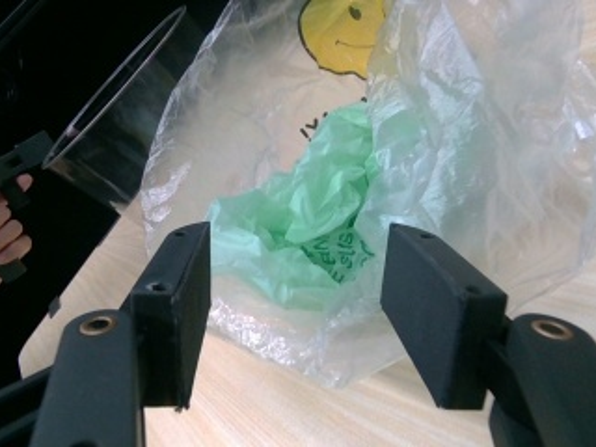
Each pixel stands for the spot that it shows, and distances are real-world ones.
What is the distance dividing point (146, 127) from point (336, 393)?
0.647 feet

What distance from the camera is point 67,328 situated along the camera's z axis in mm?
64

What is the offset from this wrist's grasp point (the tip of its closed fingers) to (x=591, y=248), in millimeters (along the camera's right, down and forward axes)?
(117, 3, 57)

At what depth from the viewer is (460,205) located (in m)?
0.141

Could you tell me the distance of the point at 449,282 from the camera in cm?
7.8

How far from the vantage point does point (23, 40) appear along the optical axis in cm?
96.6

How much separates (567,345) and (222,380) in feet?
0.785

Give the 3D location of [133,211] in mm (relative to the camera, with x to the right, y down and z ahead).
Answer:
(-128, -9, 303)

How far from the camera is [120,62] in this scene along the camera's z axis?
45.05 inches

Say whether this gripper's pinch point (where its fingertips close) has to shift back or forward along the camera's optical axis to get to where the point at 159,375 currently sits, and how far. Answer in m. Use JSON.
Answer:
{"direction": "back", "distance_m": 0.039}

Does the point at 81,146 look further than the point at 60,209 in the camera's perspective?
No

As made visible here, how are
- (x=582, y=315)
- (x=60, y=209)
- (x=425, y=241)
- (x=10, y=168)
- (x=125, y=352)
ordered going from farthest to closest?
(x=60, y=209) > (x=10, y=168) > (x=582, y=315) > (x=425, y=241) > (x=125, y=352)

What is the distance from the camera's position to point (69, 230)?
111.6 centimetres

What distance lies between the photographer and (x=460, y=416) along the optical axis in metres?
0.172

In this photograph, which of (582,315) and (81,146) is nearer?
(582,315)

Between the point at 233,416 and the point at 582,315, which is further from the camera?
the point at 233,416

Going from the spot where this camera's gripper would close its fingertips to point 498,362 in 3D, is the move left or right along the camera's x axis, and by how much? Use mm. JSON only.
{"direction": "right", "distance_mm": 36}

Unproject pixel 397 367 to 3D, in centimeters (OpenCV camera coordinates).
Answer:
(4.8, 7.0, 20.2)

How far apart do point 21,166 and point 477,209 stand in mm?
398

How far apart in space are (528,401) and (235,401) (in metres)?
0.221

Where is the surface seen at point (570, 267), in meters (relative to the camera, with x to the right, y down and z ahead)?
(0.108, 0.017, 0.171)

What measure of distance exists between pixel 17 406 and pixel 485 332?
7.9 cm

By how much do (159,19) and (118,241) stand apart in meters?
0.925

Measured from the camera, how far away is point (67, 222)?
1.112 meters

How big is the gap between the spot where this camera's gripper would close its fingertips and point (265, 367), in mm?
164

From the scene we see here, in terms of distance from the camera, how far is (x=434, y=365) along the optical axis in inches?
3.23

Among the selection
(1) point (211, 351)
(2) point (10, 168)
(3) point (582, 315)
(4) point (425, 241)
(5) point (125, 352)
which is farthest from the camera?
(2) point (10, 168)
